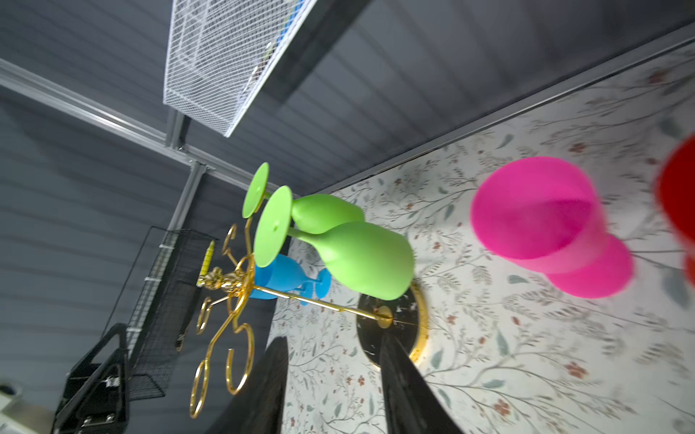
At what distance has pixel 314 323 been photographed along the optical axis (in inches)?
25.23

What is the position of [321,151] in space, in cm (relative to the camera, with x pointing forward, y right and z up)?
(67.5, -3.7, 15.6)

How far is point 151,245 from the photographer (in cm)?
71.5

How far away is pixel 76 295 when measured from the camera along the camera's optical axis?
2.000ft

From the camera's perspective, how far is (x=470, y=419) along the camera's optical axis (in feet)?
1.022

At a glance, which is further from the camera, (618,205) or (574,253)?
(618,205)

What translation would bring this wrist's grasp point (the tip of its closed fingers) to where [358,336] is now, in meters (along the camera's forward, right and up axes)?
(0.385, 0.049, -0.181)

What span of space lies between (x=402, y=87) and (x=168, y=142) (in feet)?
2.285

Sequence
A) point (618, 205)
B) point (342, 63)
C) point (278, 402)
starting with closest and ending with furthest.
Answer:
point (278, 402)
point (618, 205)
point (342, 63)

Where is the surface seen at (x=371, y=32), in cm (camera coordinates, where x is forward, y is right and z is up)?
(36.2, 5.5, 25.0)

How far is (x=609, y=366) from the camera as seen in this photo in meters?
0.238

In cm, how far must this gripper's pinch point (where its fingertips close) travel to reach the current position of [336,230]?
17.3

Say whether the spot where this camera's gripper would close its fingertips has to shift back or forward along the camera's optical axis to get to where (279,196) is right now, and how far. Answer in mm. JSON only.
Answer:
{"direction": "forward", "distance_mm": 148}

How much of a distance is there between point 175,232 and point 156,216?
0.074 metres

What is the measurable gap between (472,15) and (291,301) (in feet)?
2.468

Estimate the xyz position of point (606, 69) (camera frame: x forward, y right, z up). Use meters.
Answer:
(0.317, 0.355, 0.173)

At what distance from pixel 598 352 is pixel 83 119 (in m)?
1.113

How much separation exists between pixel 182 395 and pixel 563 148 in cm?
102.0

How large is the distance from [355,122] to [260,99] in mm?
214

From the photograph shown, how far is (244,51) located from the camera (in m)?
0.322

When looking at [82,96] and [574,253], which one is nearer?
[574,253]

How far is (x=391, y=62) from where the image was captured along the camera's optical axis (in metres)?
0.399

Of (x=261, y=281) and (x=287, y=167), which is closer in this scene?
(x=261, y=281)

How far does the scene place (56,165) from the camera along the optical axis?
0.626m

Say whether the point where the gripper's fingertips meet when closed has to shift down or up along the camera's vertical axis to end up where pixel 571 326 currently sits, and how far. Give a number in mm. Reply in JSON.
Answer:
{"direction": "down", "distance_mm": 68}

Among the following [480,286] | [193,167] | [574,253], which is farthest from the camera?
[193,167]

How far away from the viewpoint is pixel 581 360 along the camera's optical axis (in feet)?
0.833
